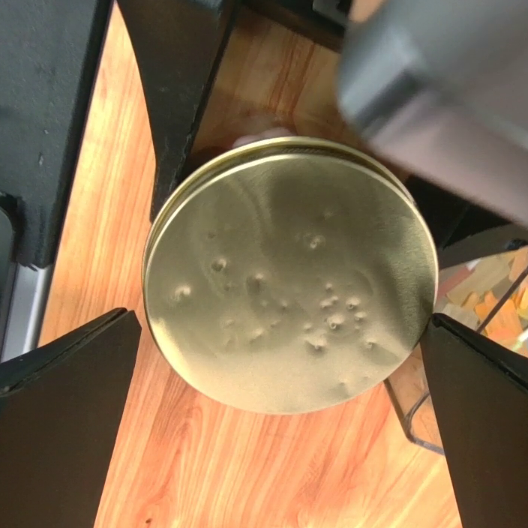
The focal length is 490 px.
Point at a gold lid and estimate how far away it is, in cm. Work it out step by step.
Pixel: (292, 261)
Endpoints: (158, 345), (415, 207)
Span in pixels = sqrt((415 - 158)**2 + (345 - 207)**2) = 292 px
Physical span ~ 7.9 cm
Distance from the camera = focal length * physical span / span in pixels = 490 * 7.9 / 292 = 13.3 cm
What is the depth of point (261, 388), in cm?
14.5
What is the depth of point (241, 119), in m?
0.178
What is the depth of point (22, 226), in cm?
18.1
